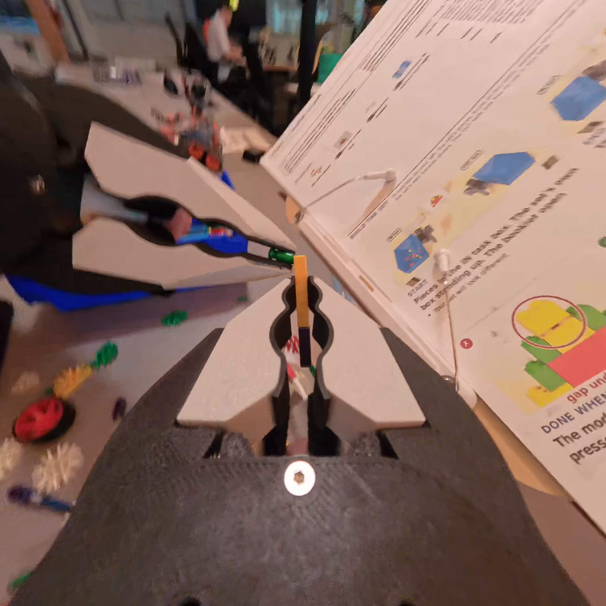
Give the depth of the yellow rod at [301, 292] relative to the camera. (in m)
0.134 m.
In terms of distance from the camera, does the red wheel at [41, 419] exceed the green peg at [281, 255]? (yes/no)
Yes.
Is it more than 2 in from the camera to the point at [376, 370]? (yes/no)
Yes.
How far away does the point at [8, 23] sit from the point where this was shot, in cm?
338.1 cm.
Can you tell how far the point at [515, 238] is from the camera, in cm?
16.1 cm.
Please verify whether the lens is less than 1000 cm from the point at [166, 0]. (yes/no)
Yes.
